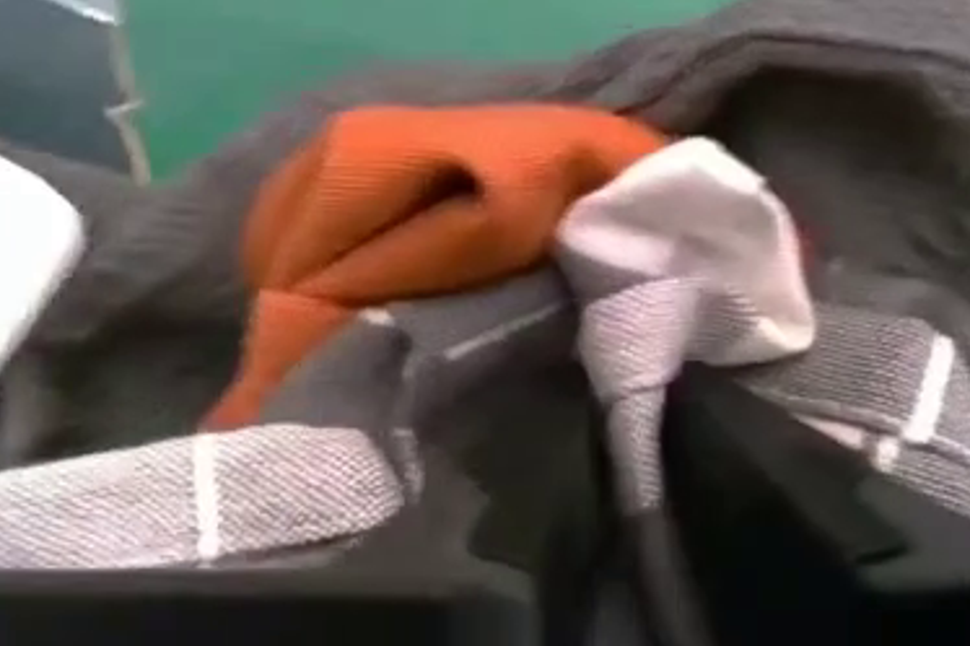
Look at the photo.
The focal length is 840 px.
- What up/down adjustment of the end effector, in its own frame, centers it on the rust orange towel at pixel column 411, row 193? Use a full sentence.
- In the end effector frame, the vertical misalignment between the approach axis and the rust orange towel at pixel column 411, row 193 is 28 mm up.
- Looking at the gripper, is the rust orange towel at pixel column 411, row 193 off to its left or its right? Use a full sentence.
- In this image, the rust orange towel at pixel column 411, row 193 sits on the gripper's left.
